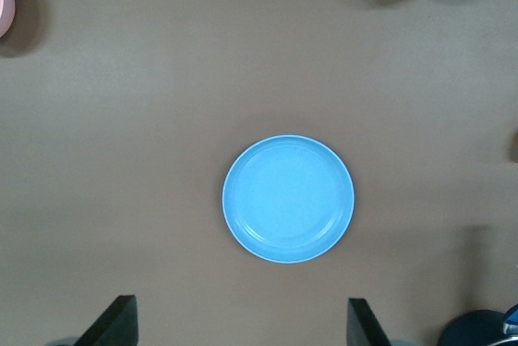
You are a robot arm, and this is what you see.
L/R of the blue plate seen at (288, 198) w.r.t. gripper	right
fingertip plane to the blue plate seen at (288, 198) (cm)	39
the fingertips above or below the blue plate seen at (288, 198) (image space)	below
